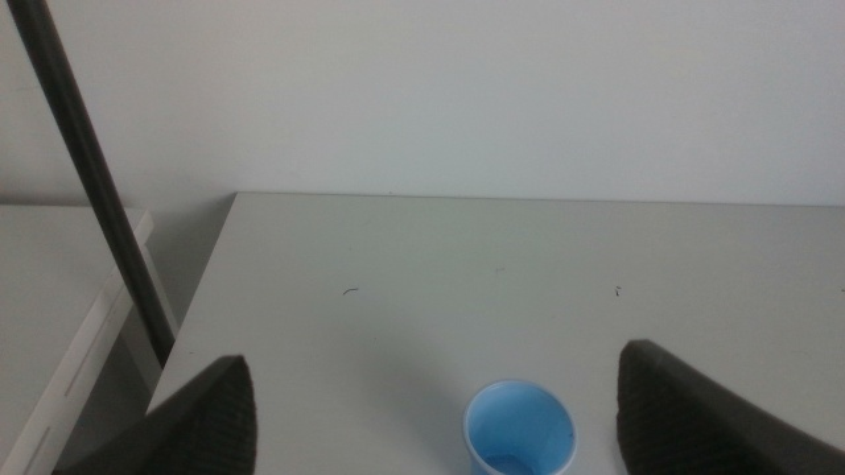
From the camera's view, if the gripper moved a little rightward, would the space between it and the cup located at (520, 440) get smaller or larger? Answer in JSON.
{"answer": "smaller"}
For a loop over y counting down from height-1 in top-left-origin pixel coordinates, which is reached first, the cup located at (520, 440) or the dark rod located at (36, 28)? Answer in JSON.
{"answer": "the cup"}
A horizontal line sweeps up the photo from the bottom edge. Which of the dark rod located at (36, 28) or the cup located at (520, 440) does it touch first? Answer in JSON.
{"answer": "the cup"}
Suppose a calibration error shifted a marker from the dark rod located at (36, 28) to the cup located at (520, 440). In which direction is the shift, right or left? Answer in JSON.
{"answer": "right"}
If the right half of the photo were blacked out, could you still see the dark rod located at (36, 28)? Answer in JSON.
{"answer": "yes"}
